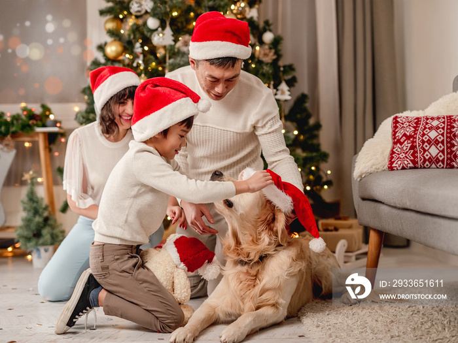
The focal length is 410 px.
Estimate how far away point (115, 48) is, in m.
2.971
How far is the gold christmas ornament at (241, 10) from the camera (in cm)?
290.2
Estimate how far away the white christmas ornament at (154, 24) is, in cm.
281.8
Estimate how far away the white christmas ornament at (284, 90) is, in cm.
295.9
